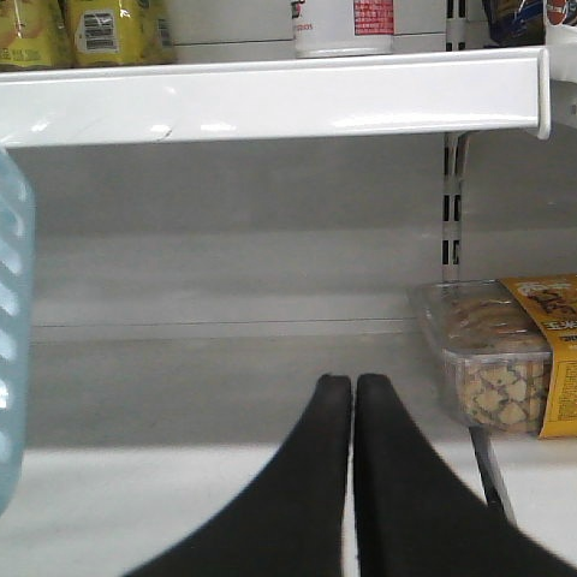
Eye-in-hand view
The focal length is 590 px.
With the gripper not moving, is it right or left that the long white shelf board @ (476, 89) must go in the image to align with it? Answer in JSON. Answer: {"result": "left"}
In the frame, are the gripper jaws left or right of the light blue basket @ (0, 191)? Answer in JSON. Answer: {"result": "right"}
To put the long white shelf board @ (476, 89) at the light blue basket @ (0, 191), which way in the frame must it move? Answer with up or down. Answer in JSON. Answer: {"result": "down"}
Would advancing the gripper 0.067 meters along its pointing direction leave the fingertips short of the point level with the long white shelf board @ (476, 89)? Answer in JSON. Answer: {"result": true}
